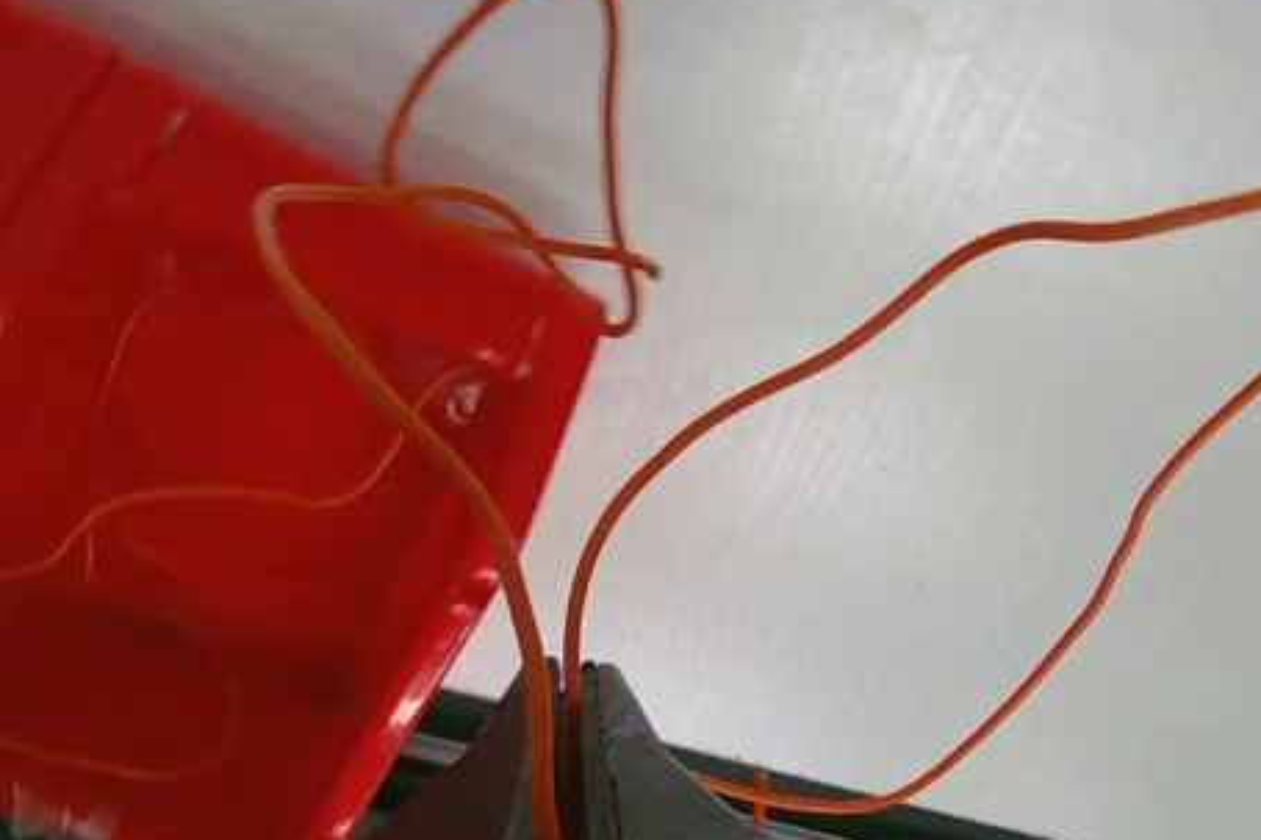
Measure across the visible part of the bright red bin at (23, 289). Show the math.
Actual size: about 19.4 cm
Opposite edges: (92, 37), (92, 838)
Size in the image = 838 - 37 = 801 px
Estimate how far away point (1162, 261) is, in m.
0.270
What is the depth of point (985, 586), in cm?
32.1
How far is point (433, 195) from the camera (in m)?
0.264
